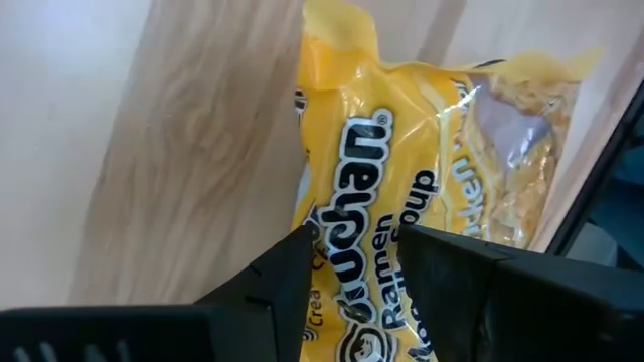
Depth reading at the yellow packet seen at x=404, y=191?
The camera sees the yellow packet seen at x=404, y=191 at a depth of 0.097 m.

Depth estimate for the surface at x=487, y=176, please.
Measured from the camera, the surface at x=487, y=176 is 0.111 m away.

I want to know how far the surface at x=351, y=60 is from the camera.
The surface at x=351, y=60 is at a depth of 0.087 m.

